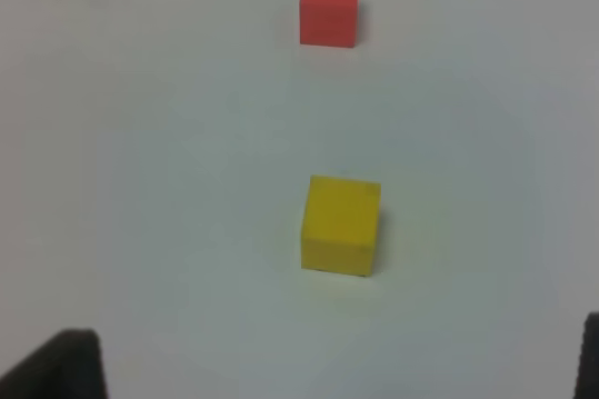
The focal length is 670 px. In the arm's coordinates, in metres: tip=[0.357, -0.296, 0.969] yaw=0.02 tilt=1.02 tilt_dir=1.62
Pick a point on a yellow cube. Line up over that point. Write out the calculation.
Yellow cube: pixel (341, 225)
Going straight down, the gripper lands: below the image
Error right in the image ≈ 0.005 m
Error up in the image ≈ 0.150 m
Image right, in the arm's axes = (cos(yaw), sin(yaw)) = (cos(0.02), sin(0.02)) = (1.000, 0.020)
Image up, in the arm's axes = (-sin(yaw), cos(yaw)) = (-0.020, 1.000)
Move = error right × image right + error up × image up = 0.005 × (1.000, 0.020) + 0.150 × (-0.020, 1.000) = (0.002, 0.150) m
New position = tip + move = (0.357, -0.296) + (0.002, 0.150) = (0.359, -0.146) m
Distance to move = √(0.002² + 0.150²) = 0.150 m
Lined up to begin with (within 0.02 m)? 0.150 ≥ 0.02, so no
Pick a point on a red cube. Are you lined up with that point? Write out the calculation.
Red cube: pixel (330, 3)
Going straight down, the gripper lands: below the image
Error right in the image ≈ 0.005 m
Error up in the image ≈ 0.331 m
Image right, in the arm's axes = (cos(yaw), sin(yaw)) = (cos(0.02), sin(0.02)) = (1.000, 0.020)
Image up, in the arm's axes = (-sin(yaw), cos(yaw)) = (-0.020, 1.000)
Move = error right × image right + error up × image up = 0.005 × (1.000, 0.020) + 0.331 × (-0.020, 1.000) = (-0.002, 0.331) m
New position = tip + move = (0.357, -0.296) + (-0.002, 0.331) = (0.355, 0.035) m
Distance to move = √((-0.002)² + 0.331²) = 0.331 m
Lined up (within 0.02 m)? 0.331 ≥ 0.02, so no
